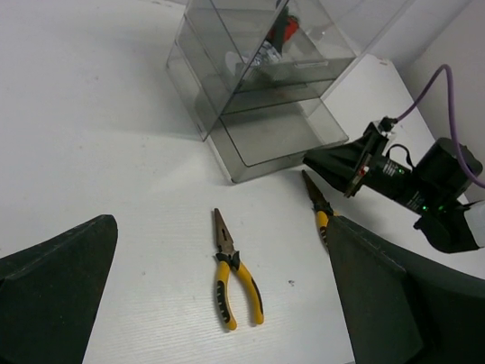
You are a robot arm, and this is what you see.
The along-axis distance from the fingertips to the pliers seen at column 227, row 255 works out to 13.5 cm.
